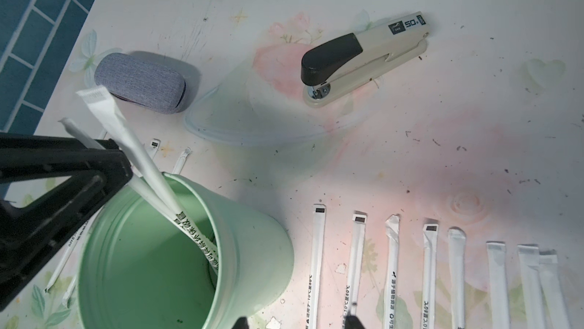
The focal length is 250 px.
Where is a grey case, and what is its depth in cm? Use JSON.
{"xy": [142, 82], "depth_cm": 35.1}
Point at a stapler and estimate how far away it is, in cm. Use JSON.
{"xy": [349, 60], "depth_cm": 26.8}
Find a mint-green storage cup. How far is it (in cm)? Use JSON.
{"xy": [154, 309], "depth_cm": 19.4}
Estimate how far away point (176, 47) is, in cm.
40.0
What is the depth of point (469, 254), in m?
0.243
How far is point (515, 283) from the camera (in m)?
0.229
